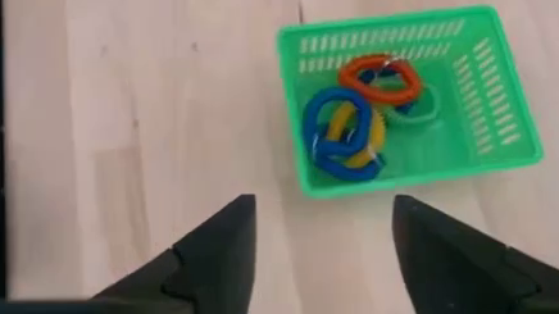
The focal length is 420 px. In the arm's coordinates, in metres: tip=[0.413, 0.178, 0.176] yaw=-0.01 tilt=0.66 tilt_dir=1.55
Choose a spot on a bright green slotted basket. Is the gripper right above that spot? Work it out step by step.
Bright green slotted basket: at (466, 135)
Where the gripper would land: (302, 249)
Error right in the picture: about 0.124 m
Error up in the picture: about 0.084 m
Picture right, in the arm's axes = (cos(yaw), sin(yaw)) = (cos(-0.01), sin(-0.01)) = (1.000, -0.010)
Picture up, in the arm's axes = (-sin(yaw), cos(yaw)) = (0.010, 1.000)
Move = error right * picture right + error up * picture up = 0.124 * (1.000, -0.010) + 0.084 * (0.010, 1.000) = (0.125, 0.083) m
Goal = tip + move = (0.413, 0.178) + (0.125, 0.083) = (0.538, 0.261) m
Length of the move = sqrt(0.125^2 + 0.083^2) = 0.150 m
Lined up (within 0.02 m)? 0.150 >= 0.02, so no
